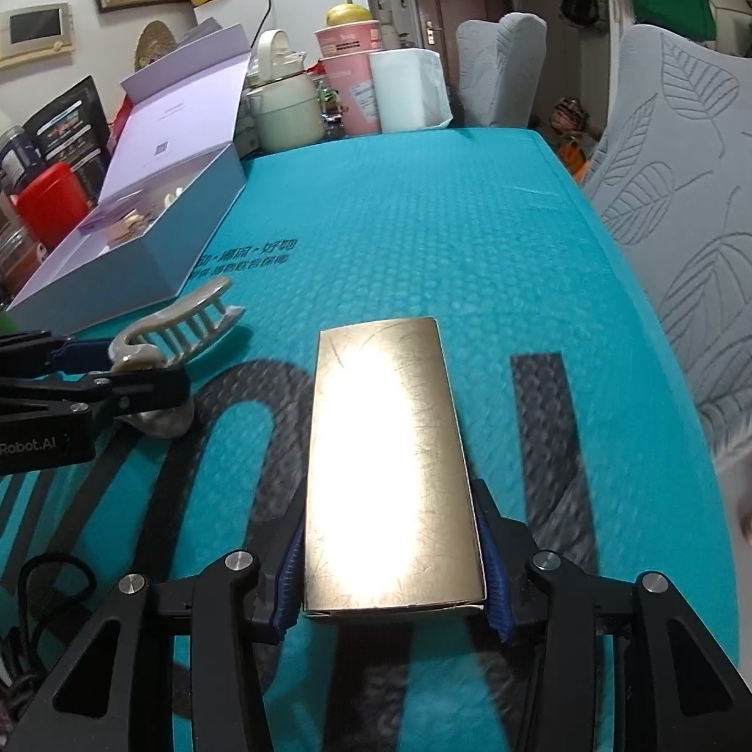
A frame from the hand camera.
Would the gold rectangular box make it through a 2 centimeters-wide passage? (Y/N)
N

Is it the gold rectangular box or the cream kettle that's closer to the camera? Reply in plain English.
Looks like the gold rectangular box.

